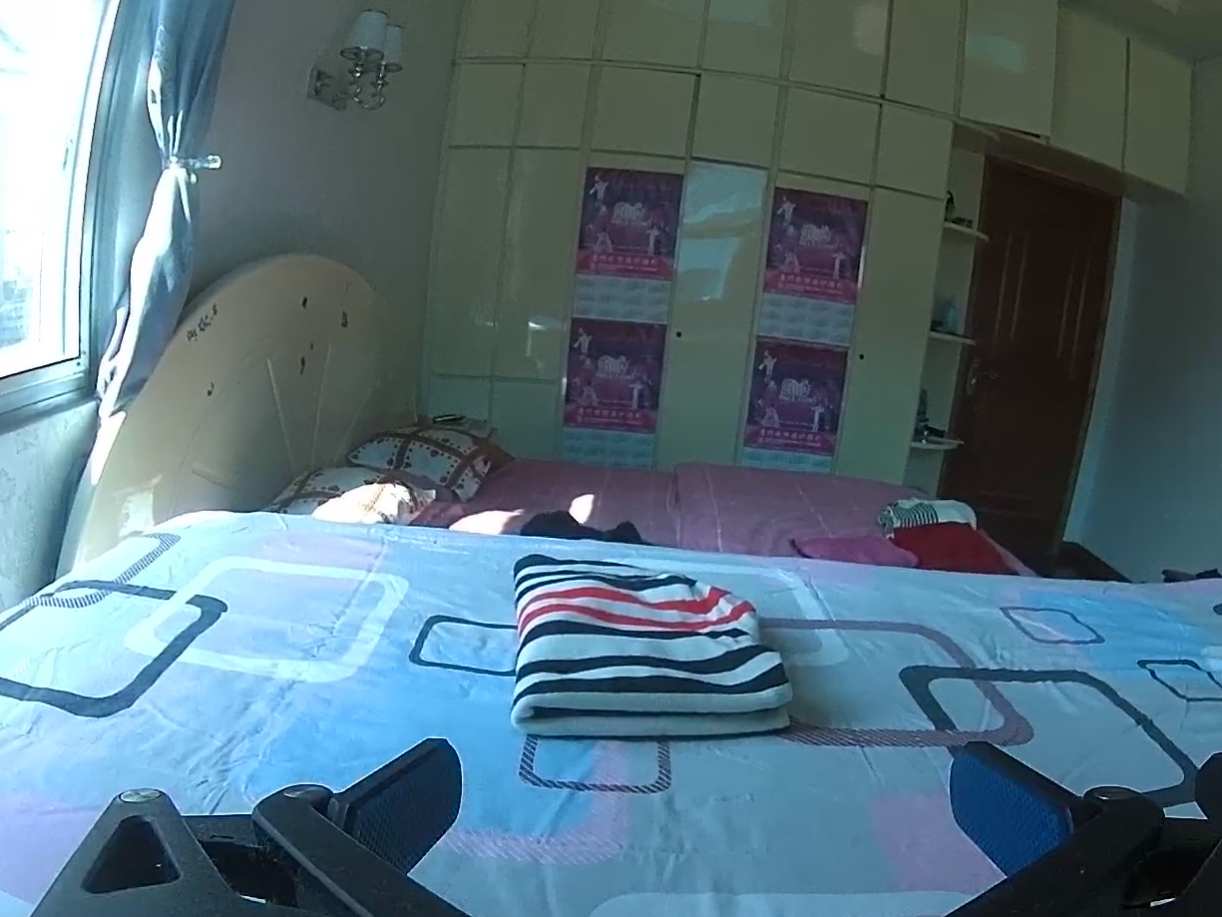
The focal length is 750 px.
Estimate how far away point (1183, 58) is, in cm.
255.9
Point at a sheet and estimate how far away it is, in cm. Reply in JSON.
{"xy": [210, 675], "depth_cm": 56.2}
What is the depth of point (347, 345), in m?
1.94
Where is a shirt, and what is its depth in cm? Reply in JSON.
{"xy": [644, 652], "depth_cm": 61.5}
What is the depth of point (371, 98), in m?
1.63
